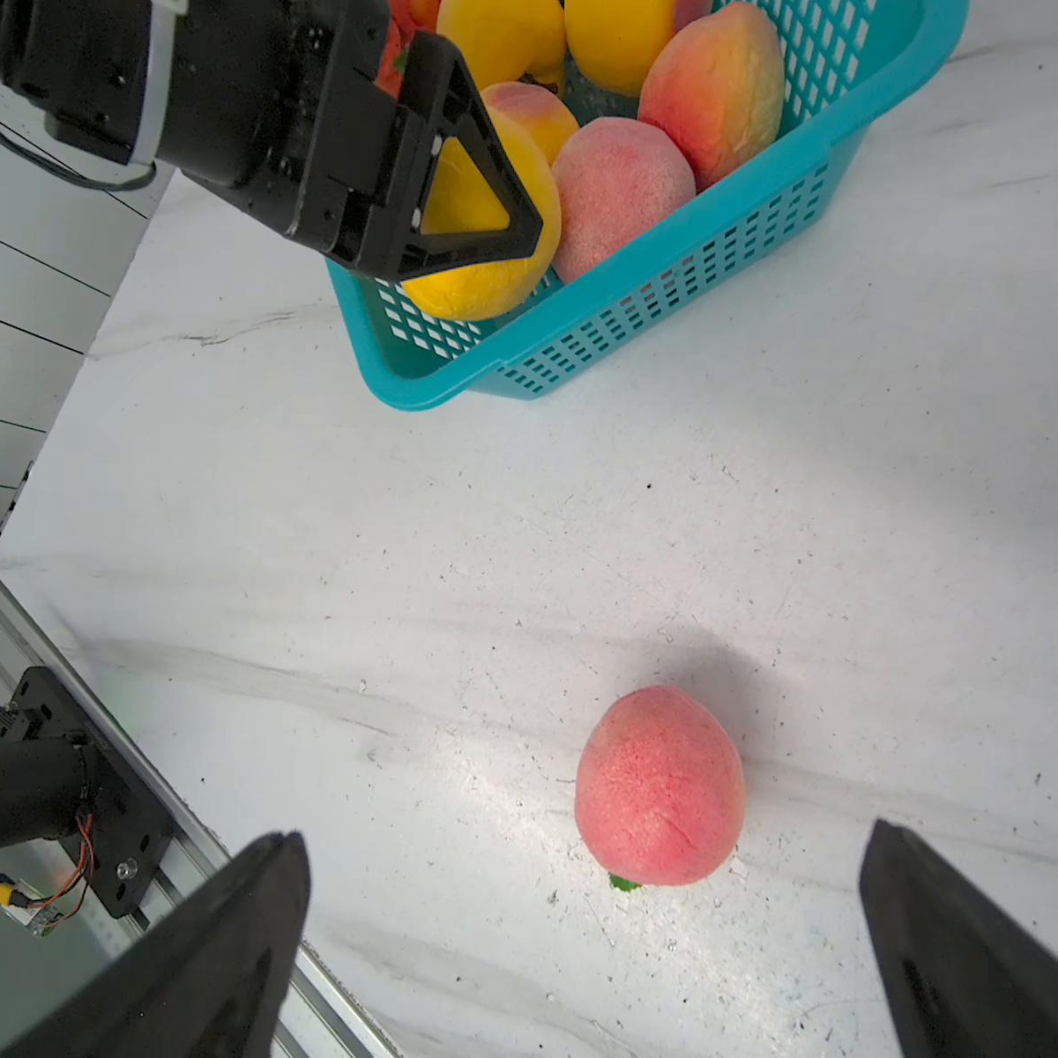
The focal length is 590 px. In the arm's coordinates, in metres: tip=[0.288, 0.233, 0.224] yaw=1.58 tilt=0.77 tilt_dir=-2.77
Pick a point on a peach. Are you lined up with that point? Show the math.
Peach: pixel (716, 78)
Spot straight below the gripper: (707, 761)
Gap right in the image ≈ 0.021 m
Gap up in the image ≈ 0.274 m
Image right, in the arm's axes = (cos(yaw), sin(yaw)) = (cos(1.58), sin(1.58)) = (-0.009, 1.000)
Image up, in the arm's axes = (-sin(yaw), cos(yaw)) = (-1.000, -0.009)
Move = gap right · image right + gap up · image up = 0.021 · (-0.009, 1.000) + 0.274 · (-1.000, -0.009) = (-0.274, 0.019) m
New position = tip + move = (0.288, 0.233) + (-0.274, 0.019) = (0.014, 0.252) m
Length of the move = √((-0.274)² + 0.019²) = 0.275 m
Lined up (within 0.02 m)? 0.275 ≥ 0.02, so no
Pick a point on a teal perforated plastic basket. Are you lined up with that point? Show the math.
Teal perforated plastic basket: pixel (862, 49)
Spot straight below the gripper: (707, 761)
Gap right in the image ≈ 0.079 m
Gap up in the image ≈ 0.262 m
Image right, in the arm's axes = (cos(yaw), sin(yaw)) = (cos(1.58), sin(1.58)) = (-0.009, 1.000)
Image up, in the arm's axes = (-sin(yaw), cos(yaw)) = (-1.000, -0.009)
Move = gap right · image right + gap up · image up = 0.079 · (-0.009, 1.000) + 0.262 · (-1.000, -0.009) = (-0.263, 0.077) m
New position = tip + move = (0.288, 0.233) + (-0.263, 0.077) = (0.025, 0.310) m
Length of the move = √((-0.263)² + 0.077²) = 0.274 m
Lined up (within 0.02 m)? 0.274 ≥ 0.02, so no
